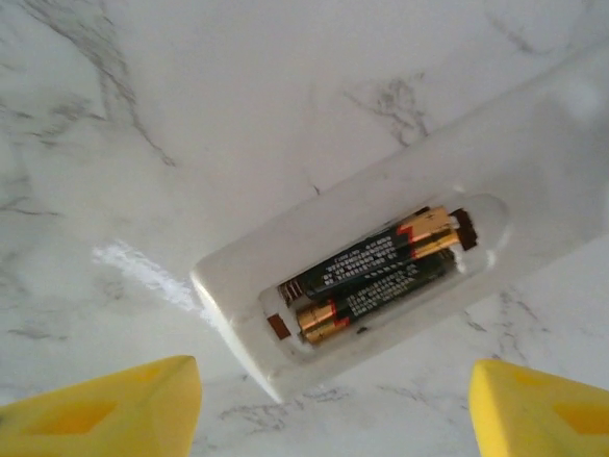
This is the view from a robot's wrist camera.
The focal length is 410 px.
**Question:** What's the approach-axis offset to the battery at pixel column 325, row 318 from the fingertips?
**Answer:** Roughly 20 mm

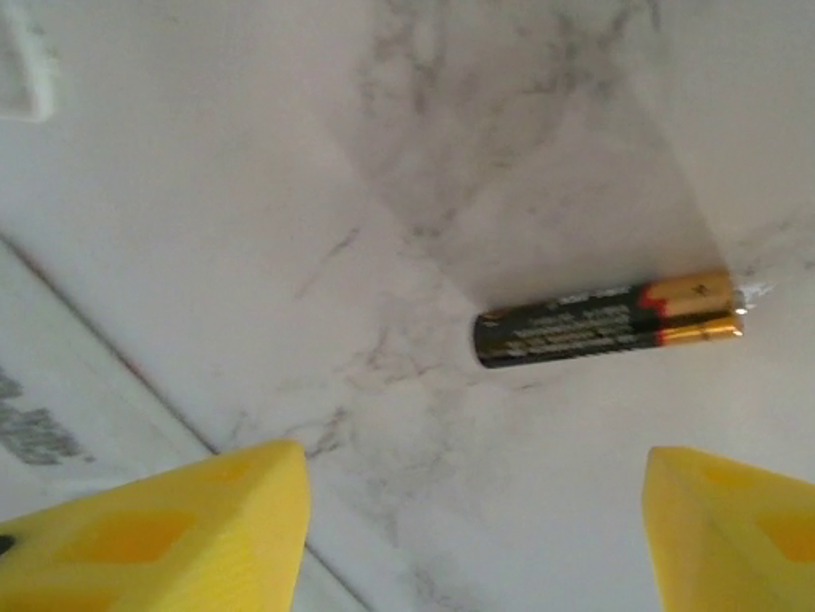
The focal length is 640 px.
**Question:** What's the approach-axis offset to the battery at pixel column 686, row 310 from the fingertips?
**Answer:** Roughly 13 mm

